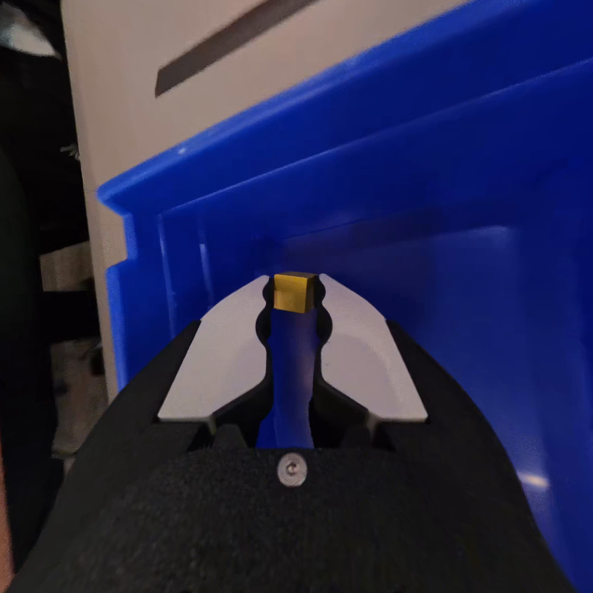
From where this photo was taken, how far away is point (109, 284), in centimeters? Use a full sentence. The distance between the camera and point (109, 284) comes out to 10.7 cm.
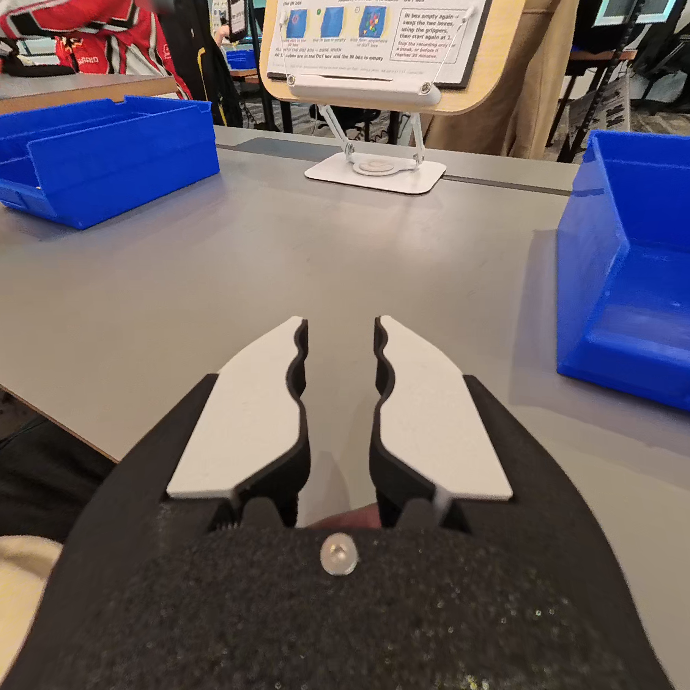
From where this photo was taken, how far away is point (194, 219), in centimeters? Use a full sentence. The distance between the camera and point (194, 219) comes out to 42.3 cm.
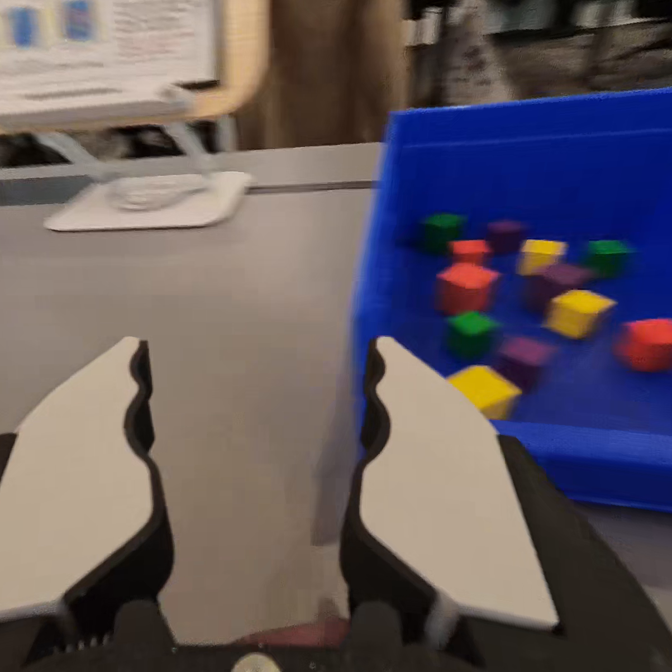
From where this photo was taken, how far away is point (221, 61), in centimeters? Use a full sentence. The distance between the camera and point (221, 61) comes out to 39.5 cm.
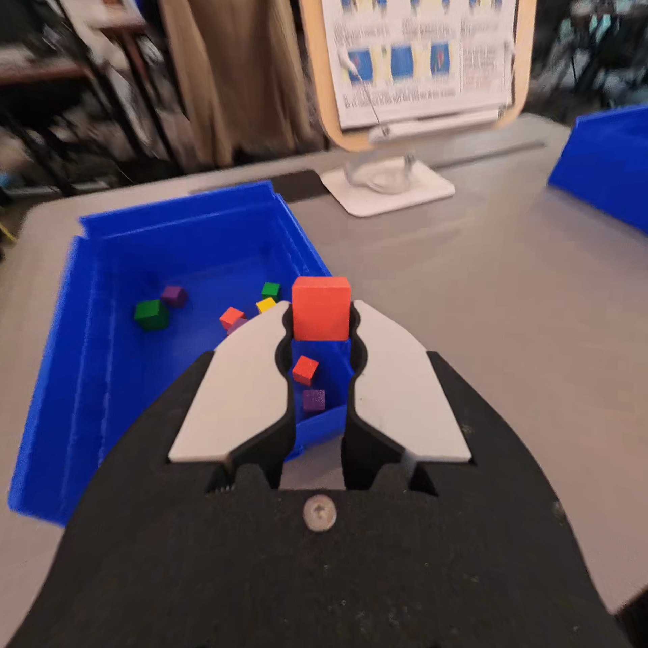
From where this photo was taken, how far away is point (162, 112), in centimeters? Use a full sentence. The distance between the camera and point (162, 112) comes out to 294.7 cm.
